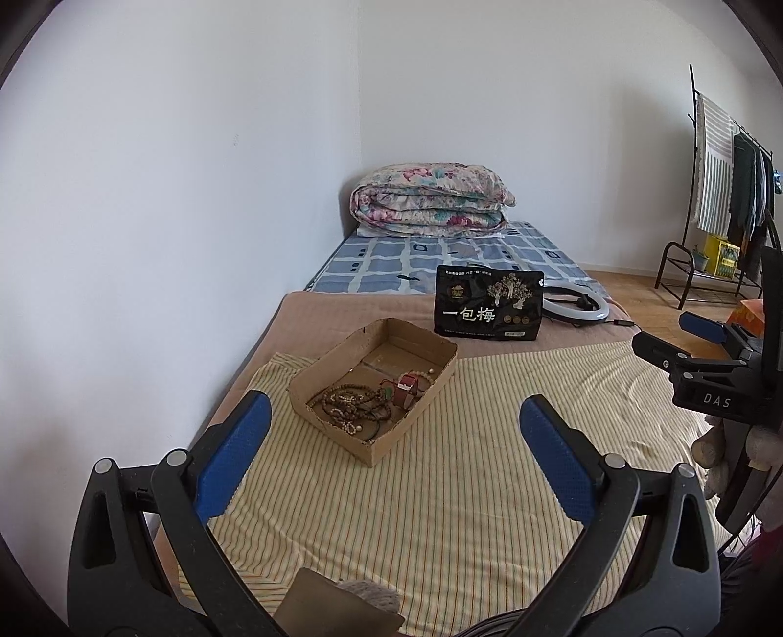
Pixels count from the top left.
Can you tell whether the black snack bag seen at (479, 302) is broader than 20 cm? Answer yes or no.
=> No
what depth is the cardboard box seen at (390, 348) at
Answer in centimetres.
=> 59.9 cm
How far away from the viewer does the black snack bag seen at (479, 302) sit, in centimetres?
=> 61.9 cm
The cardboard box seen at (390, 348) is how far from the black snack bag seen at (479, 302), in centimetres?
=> 21.1 cm
